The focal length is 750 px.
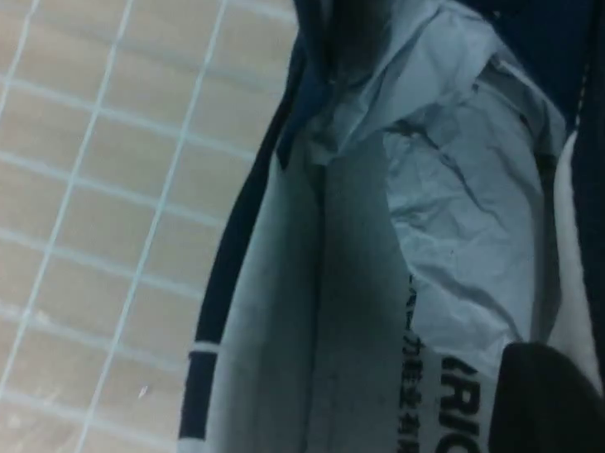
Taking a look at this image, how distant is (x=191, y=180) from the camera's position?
39.2cm

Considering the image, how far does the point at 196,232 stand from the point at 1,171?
11.0cm

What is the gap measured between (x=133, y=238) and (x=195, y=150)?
0.057 m

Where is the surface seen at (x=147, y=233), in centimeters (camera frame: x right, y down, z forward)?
(-8.2, 0.4, 39.1)

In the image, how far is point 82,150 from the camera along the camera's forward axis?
1.292 ft

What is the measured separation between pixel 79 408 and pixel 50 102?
6.40 inches

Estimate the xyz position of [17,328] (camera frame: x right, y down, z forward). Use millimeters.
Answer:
(-150, 54, 389)

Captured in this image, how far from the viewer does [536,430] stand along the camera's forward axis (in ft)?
0.315

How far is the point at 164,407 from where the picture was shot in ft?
1.264

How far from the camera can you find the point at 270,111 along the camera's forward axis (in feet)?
1.291

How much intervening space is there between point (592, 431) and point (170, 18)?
0.353m

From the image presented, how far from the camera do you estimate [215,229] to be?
0.391 metres

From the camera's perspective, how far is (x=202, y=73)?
395 mm

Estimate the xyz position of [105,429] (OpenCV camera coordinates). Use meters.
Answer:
(-0.102, 0.105, 0.385)

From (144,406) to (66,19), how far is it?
0.691 ft

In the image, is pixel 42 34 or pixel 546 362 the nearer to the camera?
pixel 546 362

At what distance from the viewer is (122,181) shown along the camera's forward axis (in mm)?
393

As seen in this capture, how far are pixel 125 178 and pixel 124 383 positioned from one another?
0.351ft

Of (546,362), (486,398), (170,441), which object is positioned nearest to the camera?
(546,362)

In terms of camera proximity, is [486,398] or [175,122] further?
[175,122]

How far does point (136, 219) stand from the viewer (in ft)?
1.284

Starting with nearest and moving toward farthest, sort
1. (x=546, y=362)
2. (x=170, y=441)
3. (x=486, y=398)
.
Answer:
1. (x=546, y=362)
2. (x=486, y=398)
3. (x=170, y=441)
